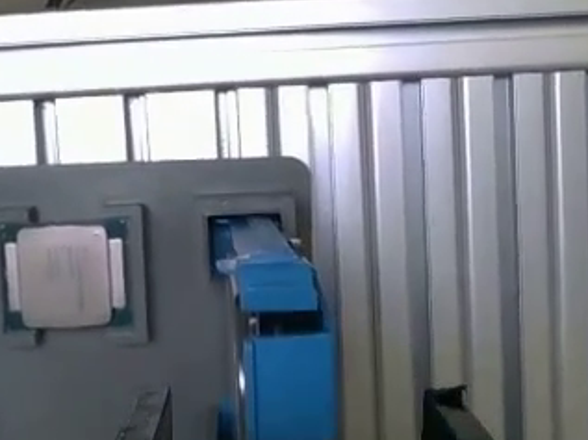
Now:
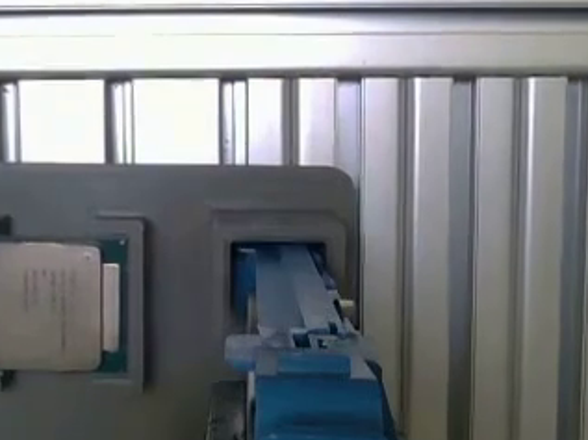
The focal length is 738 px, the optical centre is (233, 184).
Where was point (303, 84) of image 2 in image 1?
[281, 91]
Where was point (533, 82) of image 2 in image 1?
[467, 81]
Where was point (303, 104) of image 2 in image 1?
[282, 107]
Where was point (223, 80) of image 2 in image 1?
[217, 91]
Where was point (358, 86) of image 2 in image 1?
[326, 90]
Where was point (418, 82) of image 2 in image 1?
[373, 85]
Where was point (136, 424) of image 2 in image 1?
[151, 371]
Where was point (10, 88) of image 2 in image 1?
[48, 105]
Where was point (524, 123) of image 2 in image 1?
[461, 114]
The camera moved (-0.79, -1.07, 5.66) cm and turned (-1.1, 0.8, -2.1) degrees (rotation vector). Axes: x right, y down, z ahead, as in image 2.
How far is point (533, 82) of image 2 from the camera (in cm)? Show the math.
Same point in image 1: (467, 81)
Lens distortion: small
With the camera's turn undone = (467, 81) rotated by (1.1, -0.8, 2.1) degrees = (460, 75)
Parallax in x = 460 - 533 = -73 px
Pixels from centre = 460 - 233 = 227 px
Depth = (focal length * move right - pixels from centre * move ahead) / parallax = (738 * (-0.79) - 227 * 5.66) / (-73) = (-583.02 - 1284.82) / (-73) = -1867.84 / (-73) = 25.6 cm
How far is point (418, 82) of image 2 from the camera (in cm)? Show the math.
Same point in image 1: (373, 85)
Lens distortion: small
With the camera's turn undone = (373, 85) rotated by (1.1, -0.8, 2.1) degrees = (367, 76)
Parallax in x = 367 - 418 = -51 px
Pixels from centre = 367 - 233 = 134 px
Depth = (focal length * move right - pixels from centre * move ahead) / parallax = (738 * (-0.79) - 134 * 5.66) / (-51) = (-583.02 - 758.44) / (-51) = -1341.46 / (-51) = 26.3 cm
